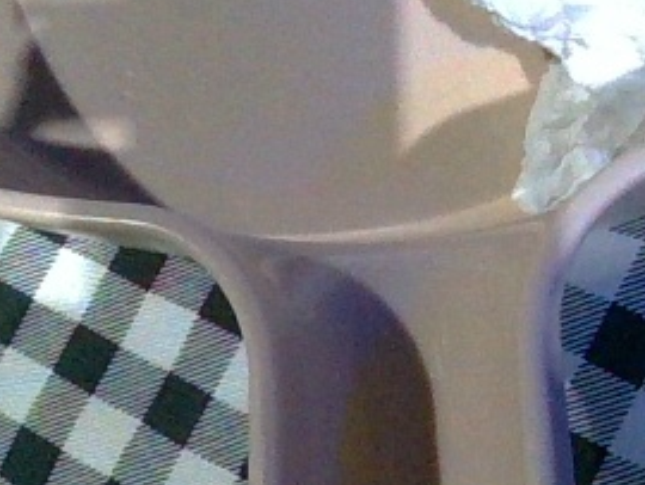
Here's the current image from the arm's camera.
Pixel (25,134): how much farther than pixel (340,256)?
8.2 centimeters.
Please report the distance between the lens and pixel (629,273).
15.0 centimeters.
depth of pixel (309,139)
16.7 centimeters.
Please give distance of pixel (340,256) from pixel (490,58).
7.2 centimeters.
Kindly provide the distance between pixel (309,139) and pixel (25,134).
5.6 centimeters.
What margin of depth does pixel (490,58) have over pixel (304,431)?
7.2 centimeters.
